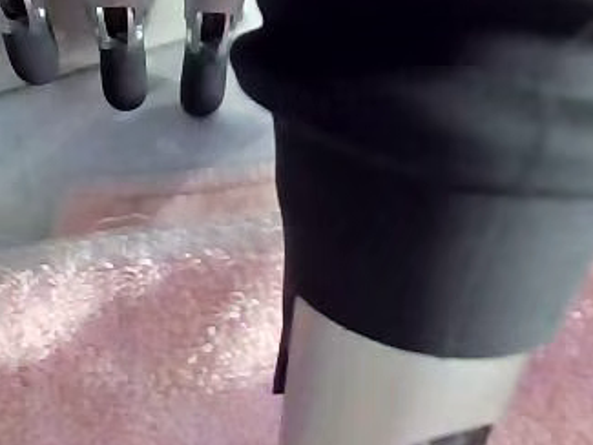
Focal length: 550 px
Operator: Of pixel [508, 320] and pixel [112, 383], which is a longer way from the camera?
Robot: Pixel [112, 383]
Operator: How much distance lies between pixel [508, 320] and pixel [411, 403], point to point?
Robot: 1.6 cm
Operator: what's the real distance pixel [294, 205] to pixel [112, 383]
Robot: 9.7 cm
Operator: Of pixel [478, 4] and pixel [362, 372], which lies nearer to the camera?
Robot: Pixel [478, 4]
